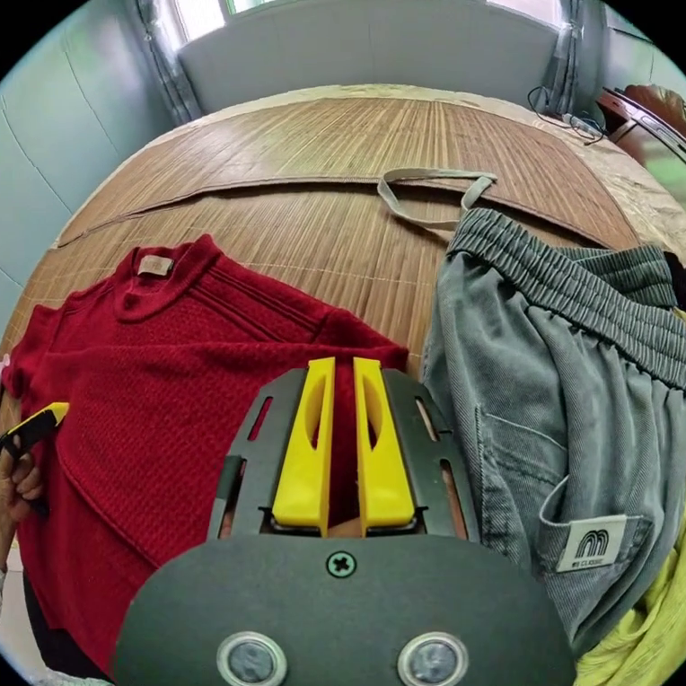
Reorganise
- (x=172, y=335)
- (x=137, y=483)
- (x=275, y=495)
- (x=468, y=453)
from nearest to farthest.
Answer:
(x=275, y=495)
(x=468, y=453)
(x=137, y=483)
(x=172, y=335)

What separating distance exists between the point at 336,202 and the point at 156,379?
0.898 feet

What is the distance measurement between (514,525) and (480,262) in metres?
0.153

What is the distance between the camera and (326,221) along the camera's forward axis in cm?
27.0

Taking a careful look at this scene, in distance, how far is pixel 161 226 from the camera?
1.112 ft

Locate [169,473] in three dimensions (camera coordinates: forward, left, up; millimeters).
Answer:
(155, 141, -99)

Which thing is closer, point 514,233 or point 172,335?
point 514,233

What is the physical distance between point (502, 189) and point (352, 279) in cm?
25.4

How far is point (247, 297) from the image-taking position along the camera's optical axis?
0.731ft

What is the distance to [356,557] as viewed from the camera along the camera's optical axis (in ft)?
0.134

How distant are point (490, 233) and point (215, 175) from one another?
464 mm

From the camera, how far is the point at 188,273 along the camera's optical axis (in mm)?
243

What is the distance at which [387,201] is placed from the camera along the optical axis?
25.7 cm

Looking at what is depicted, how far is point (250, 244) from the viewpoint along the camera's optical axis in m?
0.269

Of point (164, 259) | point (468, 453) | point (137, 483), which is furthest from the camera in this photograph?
point (164, 259)

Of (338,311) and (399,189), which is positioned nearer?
(338,311)

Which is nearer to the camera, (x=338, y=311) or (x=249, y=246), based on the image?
(x=338, y=311)

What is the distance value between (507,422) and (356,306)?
0.486 feet

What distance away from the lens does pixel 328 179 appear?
302mm

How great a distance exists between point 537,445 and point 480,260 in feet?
0.396

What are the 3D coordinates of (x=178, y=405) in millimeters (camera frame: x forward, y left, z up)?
(180, 139, -48)

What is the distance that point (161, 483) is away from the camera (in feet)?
0.496

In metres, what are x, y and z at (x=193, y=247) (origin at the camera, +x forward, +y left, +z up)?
(0.246, 0.166, 0.111)
